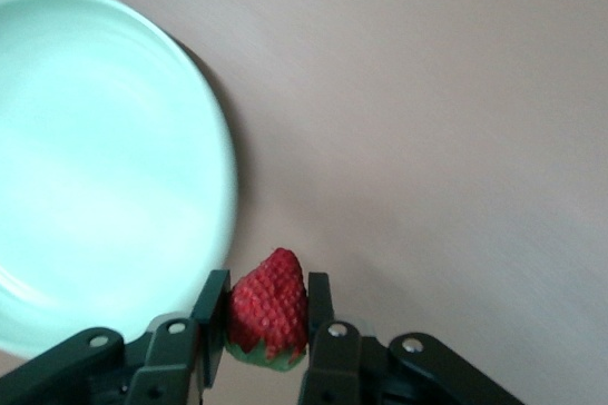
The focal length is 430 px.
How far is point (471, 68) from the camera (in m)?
0.223
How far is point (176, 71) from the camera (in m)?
0.227
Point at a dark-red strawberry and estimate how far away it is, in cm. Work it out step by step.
Position in the image: (271, 310)
Endpoints: (267, 257), (267, 367)
Size in the image = 367 − 257 = 110 px
Physical size ≈ 3.5 cm
Depth = focal length × physical size / size in the image = 430 × 3.5 / 110 = 13.7 cm
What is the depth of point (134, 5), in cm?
24.2
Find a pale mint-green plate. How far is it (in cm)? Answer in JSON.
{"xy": [70, 158], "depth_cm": 24.6}
